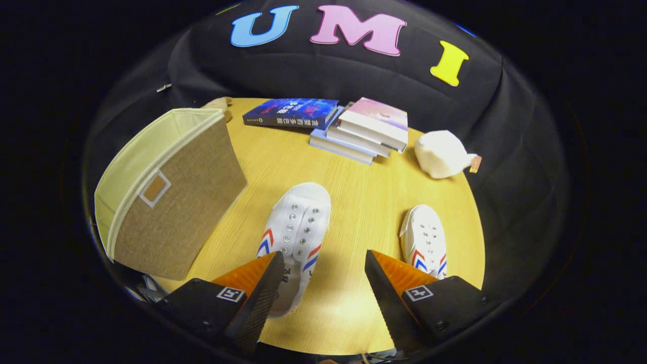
Prompt: What's the camera's distance to the spot at (367,291)?
Response: The depth of the spot at (367,291) is 0.193 m.

Prompt: What's the camera's distance to the spot at (242,98)?
Response: The depth of the spot at (242,98) is 0.595 m.

Prompt: What's the camera's distance to the spot at (451,266)?
Response: The depth of the spot at (451,266) is 0.218 m.

Prompt: What's the camera's distance to the spot at (370,219)?
Response: The depth of the spot at (370,219) is 0.279 m.

Prompt: What's the camera's distance to the spot at (391,176)?
Response: The depth of the spot at (391,176) is 0.359 m.

Prompt: What's the camera's distance to the spot at (393,137)?
Response: The depth of the spot at (393,137) is 0.311 m.

Prompt: Depth reading at the spot at (463,211)?
Response: Relative to the camera, the spot at (463,211) sits at a depth of 0.314 m.

Prompt: Please estimate how far the spot at (370,219) lies from the spot at (242,98).
Response: Straight-line distance, the spot at (370,219) to the spot at (242,98): 0.789 m.

